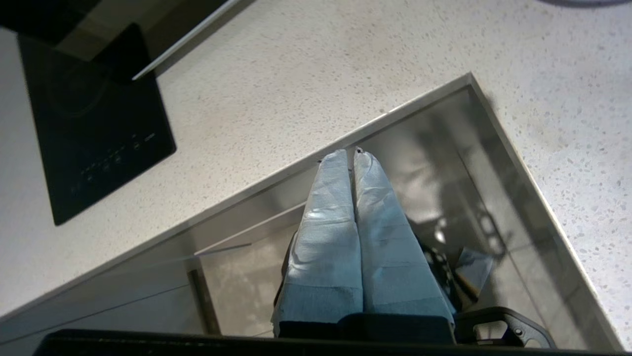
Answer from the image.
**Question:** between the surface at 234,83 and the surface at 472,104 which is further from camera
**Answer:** Looks like the surface at 234,83.

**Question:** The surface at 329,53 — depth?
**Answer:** I'd estimate 38.9 centimetres.

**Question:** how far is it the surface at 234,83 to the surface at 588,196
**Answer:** The distance is about 41.9 centimetres.

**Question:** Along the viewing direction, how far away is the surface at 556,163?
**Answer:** 29.5 centimetres or so.

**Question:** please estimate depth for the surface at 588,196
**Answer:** Maybe 28.4 centimetres.

